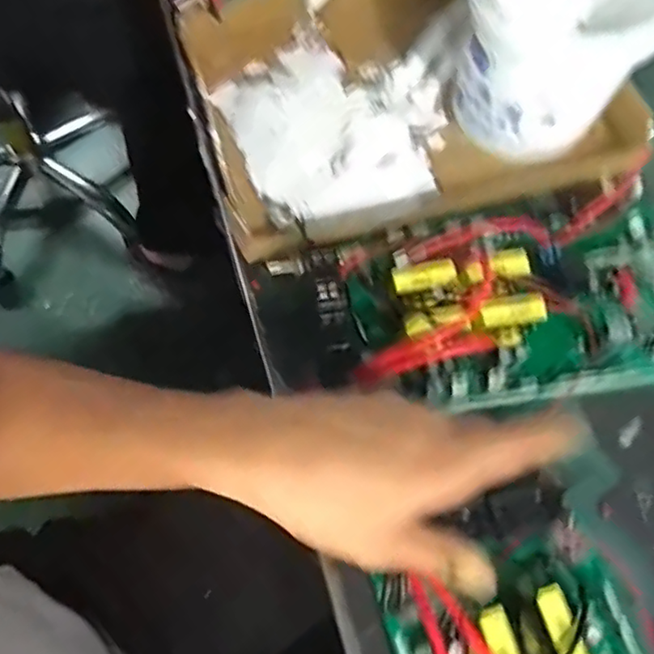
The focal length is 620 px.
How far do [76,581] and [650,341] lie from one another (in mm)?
514

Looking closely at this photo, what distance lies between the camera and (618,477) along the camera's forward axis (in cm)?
39.7

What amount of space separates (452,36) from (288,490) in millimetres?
400

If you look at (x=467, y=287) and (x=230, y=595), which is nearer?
(x=467, y=287)

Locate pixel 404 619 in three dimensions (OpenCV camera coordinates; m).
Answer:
(0.043, 0.165, 0.351)

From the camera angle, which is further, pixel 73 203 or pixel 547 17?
pixel 73 203

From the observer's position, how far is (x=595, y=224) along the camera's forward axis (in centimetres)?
45.9

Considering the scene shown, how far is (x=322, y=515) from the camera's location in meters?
0.258

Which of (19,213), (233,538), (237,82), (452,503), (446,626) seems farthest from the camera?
(19,213)

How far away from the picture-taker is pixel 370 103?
50.3 cm

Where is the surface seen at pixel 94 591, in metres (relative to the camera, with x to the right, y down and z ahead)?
(-0.213, 0.242, 0.554)

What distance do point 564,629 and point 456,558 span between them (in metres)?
0.085

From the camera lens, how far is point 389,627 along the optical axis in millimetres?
353

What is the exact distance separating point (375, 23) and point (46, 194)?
0.951 m

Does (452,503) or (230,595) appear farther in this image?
(230,595)

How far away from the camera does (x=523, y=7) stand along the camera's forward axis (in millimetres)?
403

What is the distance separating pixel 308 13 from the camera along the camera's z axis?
53.0 centimetres

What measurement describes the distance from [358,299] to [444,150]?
147 millimetres

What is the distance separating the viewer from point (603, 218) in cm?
46.5

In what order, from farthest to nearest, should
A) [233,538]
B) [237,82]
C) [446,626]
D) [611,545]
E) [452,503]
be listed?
1. [233,538]
2. [237,82]
3. [611,545]
4. [446,626]
5. [452,503]

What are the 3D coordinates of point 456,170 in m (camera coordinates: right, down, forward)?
(0.097, -0.118, 0.478)

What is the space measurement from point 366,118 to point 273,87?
81 millimetres

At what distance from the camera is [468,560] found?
0.942 feet
